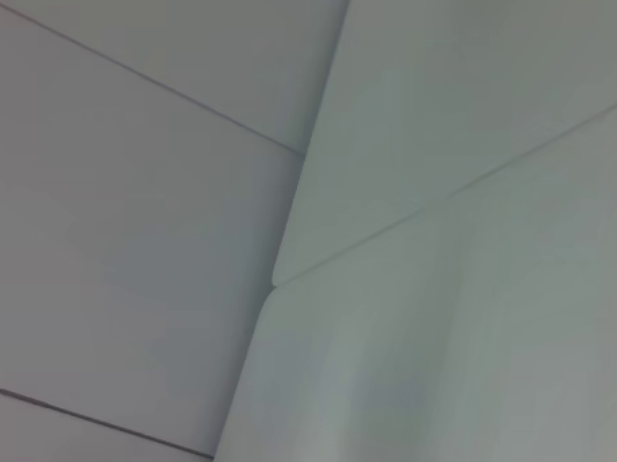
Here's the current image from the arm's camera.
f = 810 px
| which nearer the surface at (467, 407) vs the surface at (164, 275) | The surface at (467, 407) |
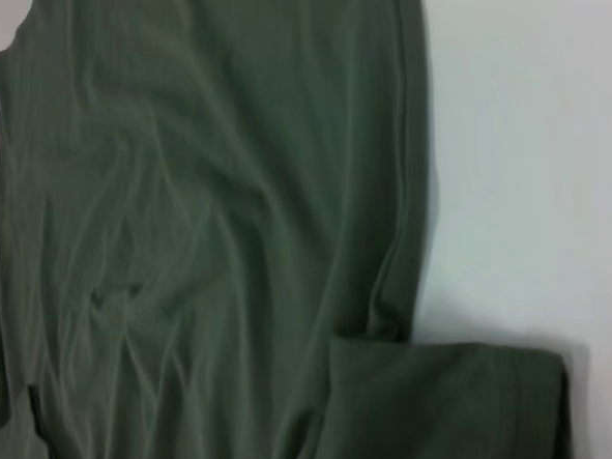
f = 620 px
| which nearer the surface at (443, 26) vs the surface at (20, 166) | The surface at (443, 26) |
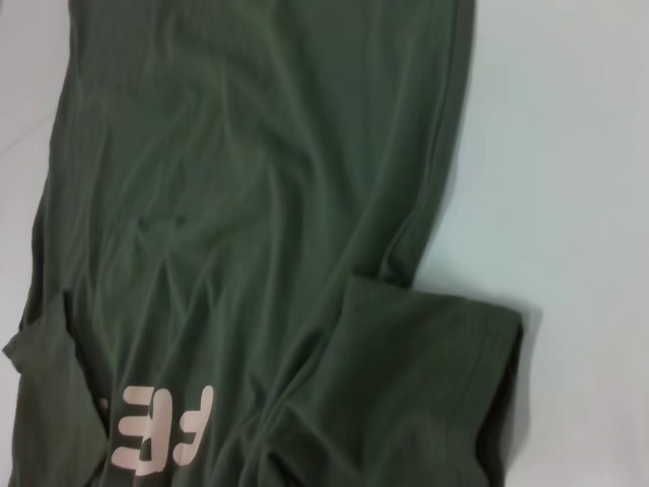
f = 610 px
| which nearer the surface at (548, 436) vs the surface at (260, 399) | The surface at (548, 436) |
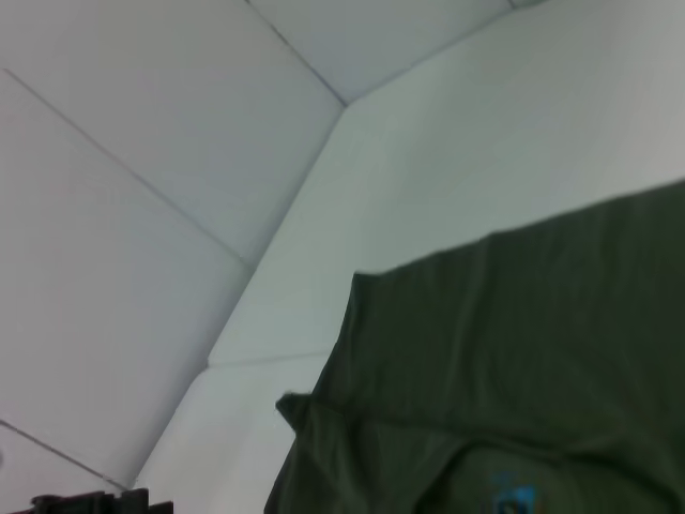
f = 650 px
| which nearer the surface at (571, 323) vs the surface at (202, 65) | The surface at (571, 323) |
